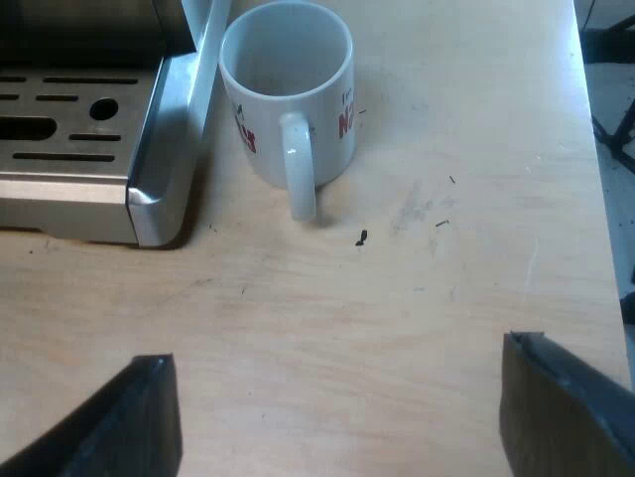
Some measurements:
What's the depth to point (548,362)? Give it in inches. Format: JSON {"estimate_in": 3.8}
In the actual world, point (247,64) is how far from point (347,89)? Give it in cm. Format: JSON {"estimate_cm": 7.2}
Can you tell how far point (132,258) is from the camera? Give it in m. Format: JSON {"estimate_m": 0.412}
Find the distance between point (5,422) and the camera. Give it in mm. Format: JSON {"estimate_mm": 363}
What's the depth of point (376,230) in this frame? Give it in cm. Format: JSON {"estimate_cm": 41.4}
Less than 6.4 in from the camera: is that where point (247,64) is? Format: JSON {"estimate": false}
